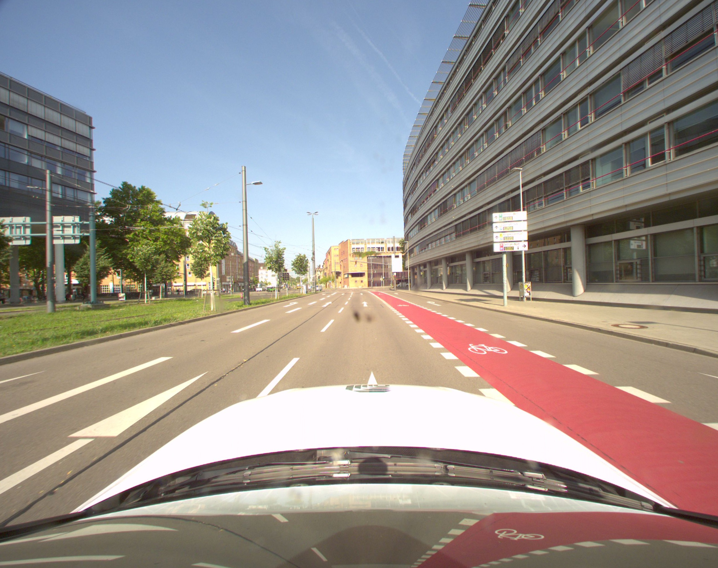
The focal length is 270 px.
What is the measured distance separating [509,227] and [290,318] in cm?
1312

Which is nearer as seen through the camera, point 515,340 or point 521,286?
point 515,340

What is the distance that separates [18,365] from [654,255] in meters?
21.1

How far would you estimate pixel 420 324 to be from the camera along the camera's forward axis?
9834 mm

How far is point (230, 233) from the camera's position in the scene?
50.4 ft

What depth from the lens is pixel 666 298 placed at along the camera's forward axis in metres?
11.0

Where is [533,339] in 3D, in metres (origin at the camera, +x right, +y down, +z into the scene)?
(4.40, 1.46, 6.97)

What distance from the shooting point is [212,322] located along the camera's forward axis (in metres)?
11.0

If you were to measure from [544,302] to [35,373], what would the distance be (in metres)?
20.4

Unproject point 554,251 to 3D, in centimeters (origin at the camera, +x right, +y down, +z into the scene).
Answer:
(1239, -197, 1747)

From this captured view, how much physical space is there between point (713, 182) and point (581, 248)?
5669mm

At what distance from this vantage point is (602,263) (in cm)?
1437

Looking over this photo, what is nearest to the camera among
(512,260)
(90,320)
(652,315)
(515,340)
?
(515,340)

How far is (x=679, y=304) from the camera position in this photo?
10459mm

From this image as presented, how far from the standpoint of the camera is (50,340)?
7155 millimetres

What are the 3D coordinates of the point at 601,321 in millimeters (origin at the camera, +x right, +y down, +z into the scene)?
(7892, 1277, 8914)

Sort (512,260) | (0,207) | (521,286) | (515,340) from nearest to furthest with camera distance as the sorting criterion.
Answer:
(515,340) < (521,286) < (512,260) < (0,207)

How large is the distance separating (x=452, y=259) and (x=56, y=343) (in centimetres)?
3170

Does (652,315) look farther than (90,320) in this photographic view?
No

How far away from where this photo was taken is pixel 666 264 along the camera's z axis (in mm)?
11669

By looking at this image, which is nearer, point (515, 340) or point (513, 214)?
point (515, 340)

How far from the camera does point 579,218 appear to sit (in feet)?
46.7

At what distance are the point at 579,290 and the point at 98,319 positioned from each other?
26848 millimetres
